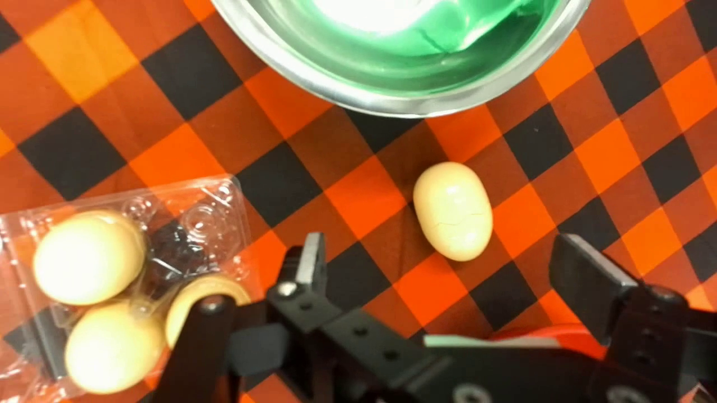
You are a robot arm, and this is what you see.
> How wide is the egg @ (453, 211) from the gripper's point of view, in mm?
About 43 mm
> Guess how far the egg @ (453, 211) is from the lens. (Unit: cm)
About 23.6 cm
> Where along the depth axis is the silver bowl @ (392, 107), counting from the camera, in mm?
About 189 mm
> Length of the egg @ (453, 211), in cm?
About 6.1 cm
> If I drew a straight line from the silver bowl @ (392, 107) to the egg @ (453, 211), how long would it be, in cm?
About 7.9 cm
